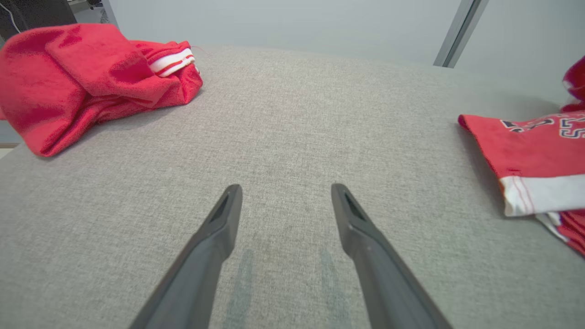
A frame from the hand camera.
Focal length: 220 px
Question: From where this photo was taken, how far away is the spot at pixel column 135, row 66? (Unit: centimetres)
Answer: It's roughly 19.6 centimetres from the lens.

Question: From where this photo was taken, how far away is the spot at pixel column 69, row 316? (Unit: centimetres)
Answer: It's roughly 11.4 centimetres from the lens.

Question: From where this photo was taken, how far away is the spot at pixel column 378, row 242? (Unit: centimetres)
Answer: It's roughly 7.1 centimetres from the lens.

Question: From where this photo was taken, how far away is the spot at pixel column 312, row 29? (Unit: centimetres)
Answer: It's roughly 61.1 centimetres from the lens.

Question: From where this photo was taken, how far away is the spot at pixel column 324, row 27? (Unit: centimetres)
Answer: It's roughly 60.4 centimetres from the lens.

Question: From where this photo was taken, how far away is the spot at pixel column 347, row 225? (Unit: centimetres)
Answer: It's roughly 8.0 centimetres from the lens.

